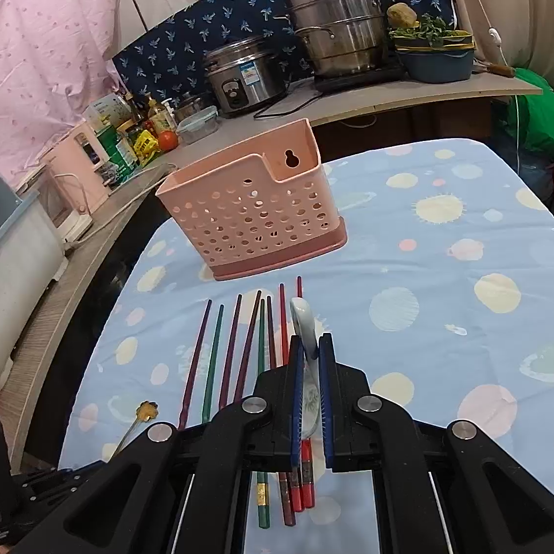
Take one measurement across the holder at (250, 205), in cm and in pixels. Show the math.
True size ≈ 16.0 cm
Opposite edges: (228, 146), (274, 269)
Apparent size = √((274 - 228)² + (269 - 146)²) = 131 px
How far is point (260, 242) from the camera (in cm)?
35.0
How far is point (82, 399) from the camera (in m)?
0.32
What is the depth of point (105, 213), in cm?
62.8
